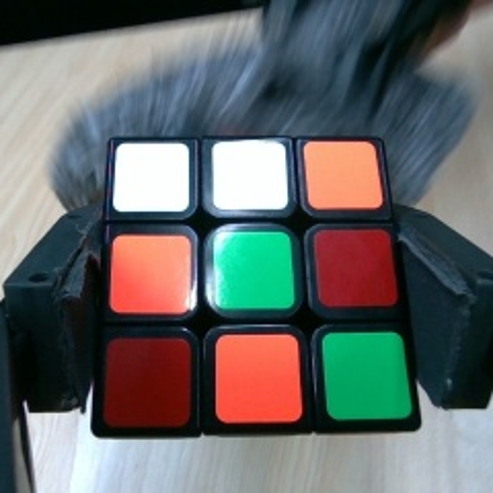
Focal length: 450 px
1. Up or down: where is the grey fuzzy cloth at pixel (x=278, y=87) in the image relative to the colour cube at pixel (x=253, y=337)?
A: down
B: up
B
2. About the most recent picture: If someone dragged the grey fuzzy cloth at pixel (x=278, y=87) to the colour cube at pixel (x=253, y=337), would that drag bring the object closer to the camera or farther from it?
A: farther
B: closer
B
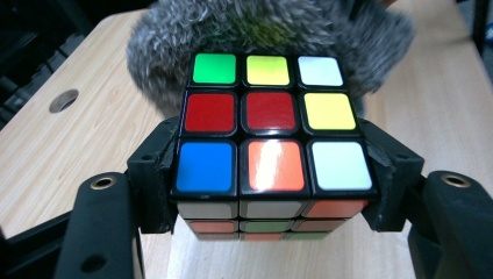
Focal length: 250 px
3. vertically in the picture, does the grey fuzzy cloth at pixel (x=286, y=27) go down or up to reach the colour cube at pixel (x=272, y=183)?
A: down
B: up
A
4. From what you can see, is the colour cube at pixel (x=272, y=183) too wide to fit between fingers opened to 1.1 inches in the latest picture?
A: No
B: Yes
B
